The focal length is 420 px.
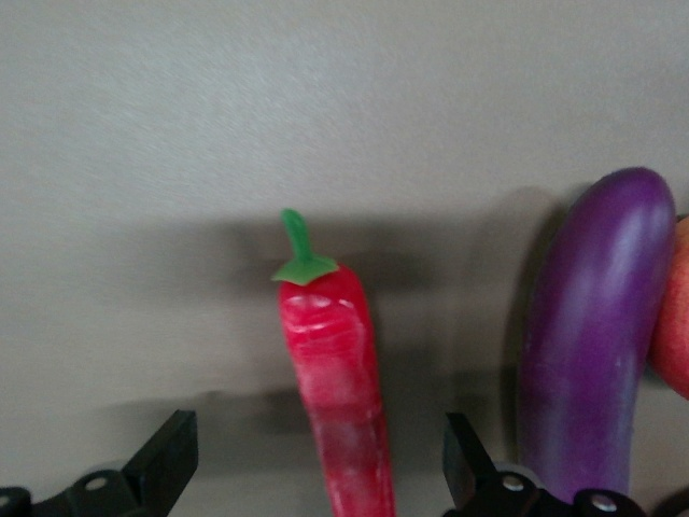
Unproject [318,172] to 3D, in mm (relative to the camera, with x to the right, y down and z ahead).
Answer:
(-11, -32, 150)

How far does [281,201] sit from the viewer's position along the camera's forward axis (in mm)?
150

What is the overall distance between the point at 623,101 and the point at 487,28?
0.198 ft

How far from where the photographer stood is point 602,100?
156mm

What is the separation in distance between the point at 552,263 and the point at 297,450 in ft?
0.400

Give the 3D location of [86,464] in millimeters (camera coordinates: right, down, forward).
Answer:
(-101, 78, 160)

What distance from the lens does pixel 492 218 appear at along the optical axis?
0.160 meters

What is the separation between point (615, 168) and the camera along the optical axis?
16.2 centimetres

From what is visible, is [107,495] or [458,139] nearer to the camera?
[107,495]

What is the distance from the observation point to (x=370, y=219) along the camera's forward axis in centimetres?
15.5

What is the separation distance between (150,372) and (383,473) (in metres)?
0.096

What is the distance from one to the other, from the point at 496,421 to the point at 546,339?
1.99 inches

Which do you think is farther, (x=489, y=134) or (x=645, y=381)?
(x=645, y=381)

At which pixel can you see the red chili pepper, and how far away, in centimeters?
(335, 365), 13.8 centimeters

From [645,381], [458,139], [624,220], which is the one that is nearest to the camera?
[624,220]

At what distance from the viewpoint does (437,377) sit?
17.0 centimetres

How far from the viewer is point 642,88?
0.515 feet

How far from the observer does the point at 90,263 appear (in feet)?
0.482
